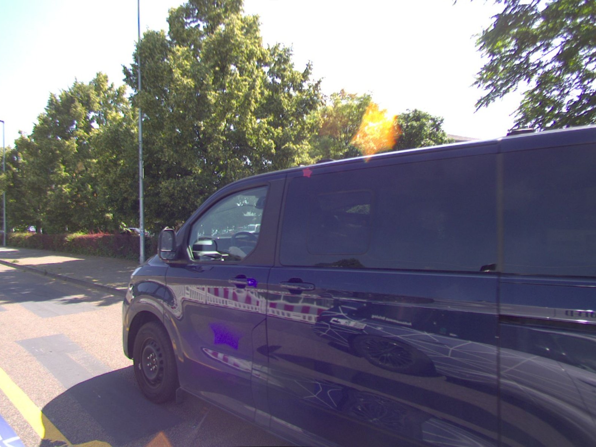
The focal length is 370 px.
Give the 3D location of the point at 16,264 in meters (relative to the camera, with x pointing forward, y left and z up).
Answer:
(15.07, 11.93, -1.69)

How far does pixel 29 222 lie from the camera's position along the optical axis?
29.9 m

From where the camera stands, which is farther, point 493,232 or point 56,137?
point 56,137

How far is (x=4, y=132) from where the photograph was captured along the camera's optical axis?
29.7m

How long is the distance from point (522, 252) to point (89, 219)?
23.1 m

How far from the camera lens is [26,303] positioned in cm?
754

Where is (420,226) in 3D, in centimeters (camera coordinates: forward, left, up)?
(182, -58, -1)

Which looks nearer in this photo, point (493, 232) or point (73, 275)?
point (493, 232)

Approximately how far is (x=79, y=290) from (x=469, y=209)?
33.0ft

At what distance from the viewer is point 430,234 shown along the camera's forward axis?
5.92 feet

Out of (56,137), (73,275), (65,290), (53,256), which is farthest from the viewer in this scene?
(56,137)

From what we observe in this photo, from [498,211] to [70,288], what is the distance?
417 inches

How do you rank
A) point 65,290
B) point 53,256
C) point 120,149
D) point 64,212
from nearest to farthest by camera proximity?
point 65,290 → point 120,149 → point 53,256 → point 64,212

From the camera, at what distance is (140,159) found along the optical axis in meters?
13.6

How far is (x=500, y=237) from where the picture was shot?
1647mm

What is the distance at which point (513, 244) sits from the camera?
6.03 ft

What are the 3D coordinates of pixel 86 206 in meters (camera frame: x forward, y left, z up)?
(20.93, 12.26, 0.98)

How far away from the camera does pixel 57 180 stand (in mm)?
20199

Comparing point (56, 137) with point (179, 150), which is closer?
point (179, 150)

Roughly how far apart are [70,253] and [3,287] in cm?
1034

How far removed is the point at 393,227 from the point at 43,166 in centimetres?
2547

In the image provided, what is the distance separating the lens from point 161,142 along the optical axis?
11.6 meters

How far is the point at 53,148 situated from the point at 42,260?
291 inches
